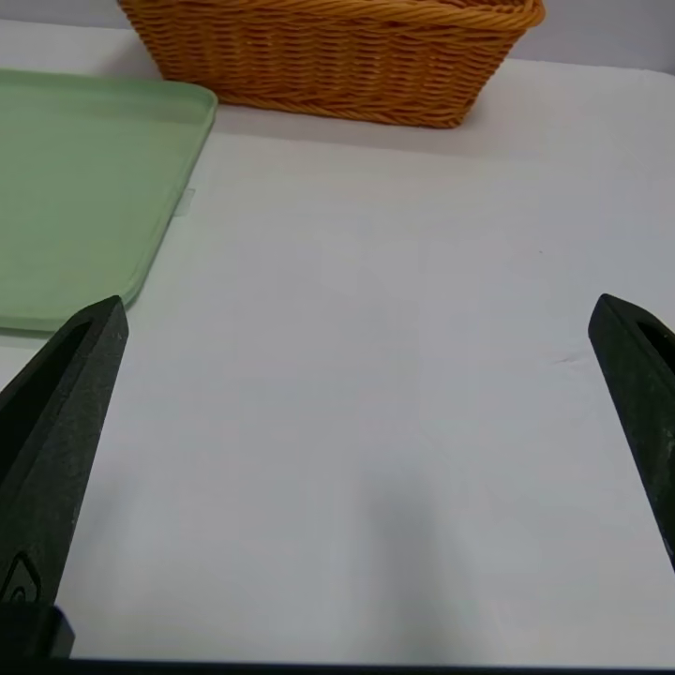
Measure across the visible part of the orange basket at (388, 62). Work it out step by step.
Actual size ~ 24.0 cm
Edge pixels: (157, 63), (500, 63)
Size in the image = 500 - 157 = 343 px
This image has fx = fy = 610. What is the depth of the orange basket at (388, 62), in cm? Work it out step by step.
Depth = focal length * actual size / size in the image = 610 * 24.0 / 343 = 42.7 cm
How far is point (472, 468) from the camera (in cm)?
22.7
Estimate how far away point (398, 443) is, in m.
0.234
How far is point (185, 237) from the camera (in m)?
0.327
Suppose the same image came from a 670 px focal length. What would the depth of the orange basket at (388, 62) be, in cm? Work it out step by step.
Depth = focal length * actual size / size in the image = 670 * 24.0 / 343 = 46.9 cm
